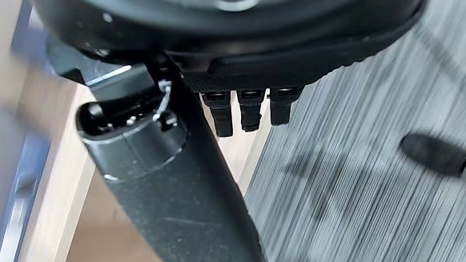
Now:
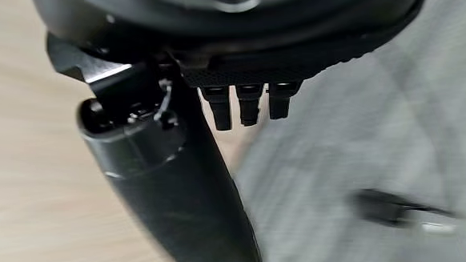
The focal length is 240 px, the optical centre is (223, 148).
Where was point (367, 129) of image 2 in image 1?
[405, 117]
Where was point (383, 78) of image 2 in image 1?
[415, 59]
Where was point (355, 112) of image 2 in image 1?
[388, 100]
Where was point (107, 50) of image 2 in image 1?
on the gripper
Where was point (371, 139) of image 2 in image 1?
[411, 128]
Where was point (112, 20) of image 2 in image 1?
on the gripper
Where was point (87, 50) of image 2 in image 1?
on the gripper
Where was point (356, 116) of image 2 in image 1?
[390, 104]
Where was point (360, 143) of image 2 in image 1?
[400, 134]
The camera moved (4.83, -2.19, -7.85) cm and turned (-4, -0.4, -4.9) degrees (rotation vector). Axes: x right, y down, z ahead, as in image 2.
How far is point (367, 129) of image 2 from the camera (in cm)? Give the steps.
Same point in image 1: (405, 117)
Lens distortion: small
With the camera's turn undone = (405, 117) rotated by (4, 0.4, 4.9) degrees = (412, 116)
Shift in x = 412 - 367 = 45 px
Pixels from centre = 412 - 223 = 189 px
Depth = (focal length * move right - pixels from centre * move ahead) / shift = (240 * 4.83 - 189 * (-7.85)) / 45 = (1159.2 - (-1483.65)) / 45 = 2642.85 / 45 = 58.7 cm
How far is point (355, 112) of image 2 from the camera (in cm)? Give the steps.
Same point in image 1: (388, 100)
Lens distortion: small
With the camera's turn undone = (388, 100) rotated by (4, 0.4, 4.9) degrees = (397, 97)
Shift in x = 397 - 355 = 42 px
Pixels from centre = 397 - 223 = 174 px
Depth = (focal length * move right - pixels from centre * move ahead) / shift = (240 * 4.83 - 174 * (-7.85)) / 42 = (1159.2 - (-1365.9)) / 42 = 2525.1 / 42 = 60.1 cm
